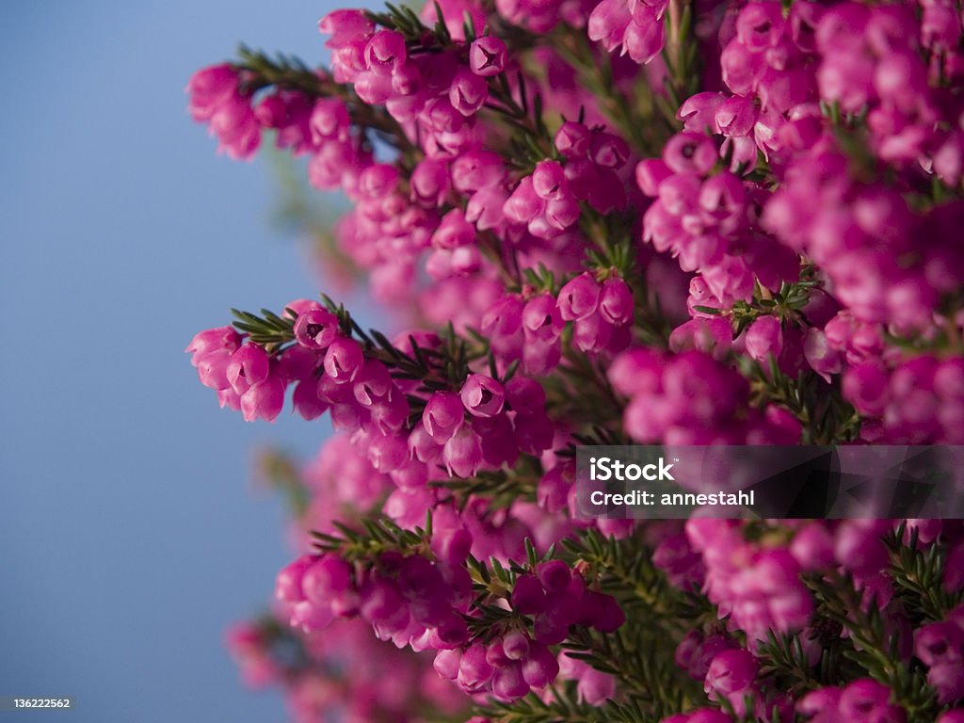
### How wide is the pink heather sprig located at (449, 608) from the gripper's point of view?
Around 13 millimeters

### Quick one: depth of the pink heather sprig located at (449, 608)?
Around 119 millimeters

